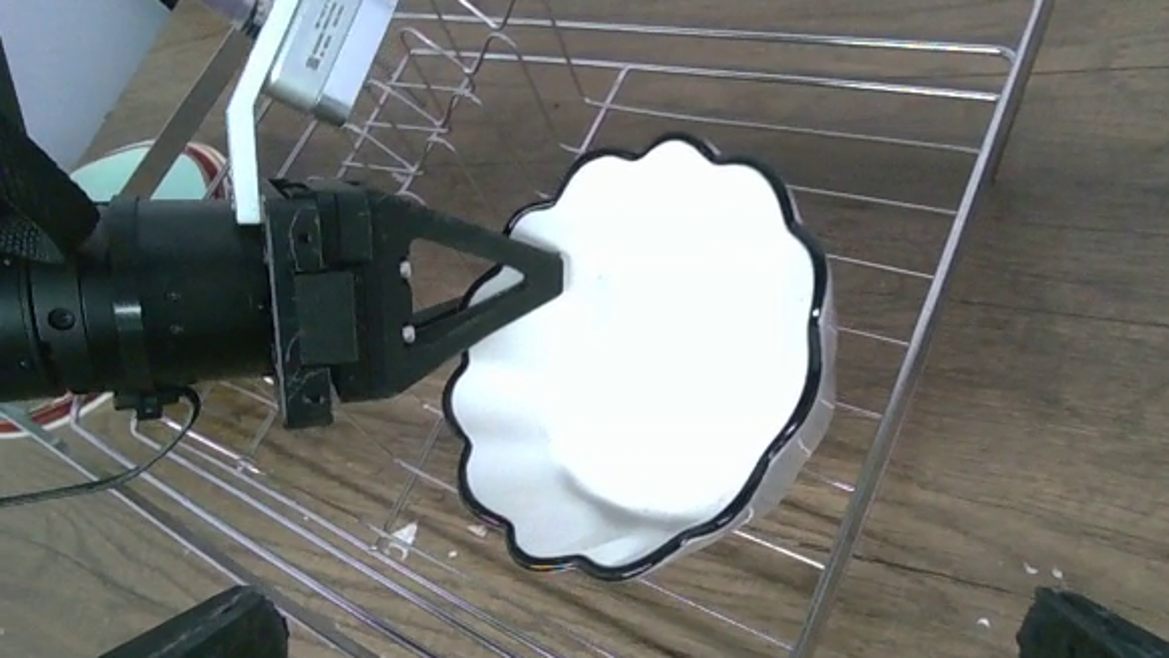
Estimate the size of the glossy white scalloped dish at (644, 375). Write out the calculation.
Real size ≈ 13.1 cm
Edges: (576, 568), (728, 159)
Size in the image = √((728 - 576)² + (568 - 159)²) = 436 px
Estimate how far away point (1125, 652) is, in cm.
7.5
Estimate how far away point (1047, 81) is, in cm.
35.1
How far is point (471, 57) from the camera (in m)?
0.520
